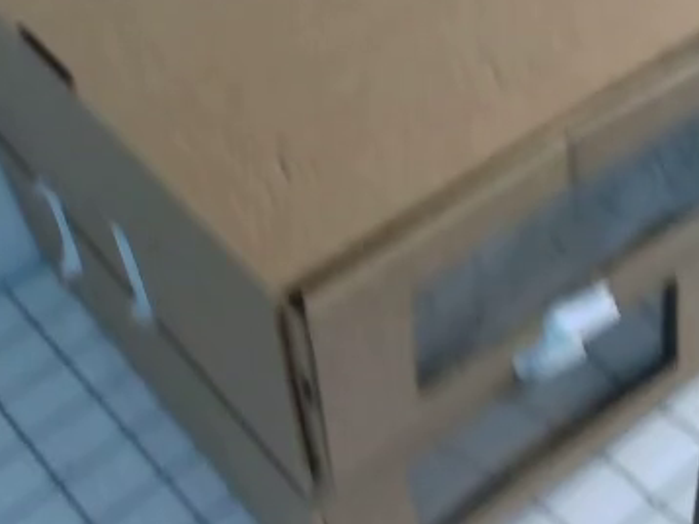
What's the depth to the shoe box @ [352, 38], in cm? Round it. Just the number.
49
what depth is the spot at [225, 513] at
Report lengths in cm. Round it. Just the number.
68
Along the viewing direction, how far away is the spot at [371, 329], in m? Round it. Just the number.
0.44
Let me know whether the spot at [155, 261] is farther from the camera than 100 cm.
No
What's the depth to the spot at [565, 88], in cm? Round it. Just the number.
45
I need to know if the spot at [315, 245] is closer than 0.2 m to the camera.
No
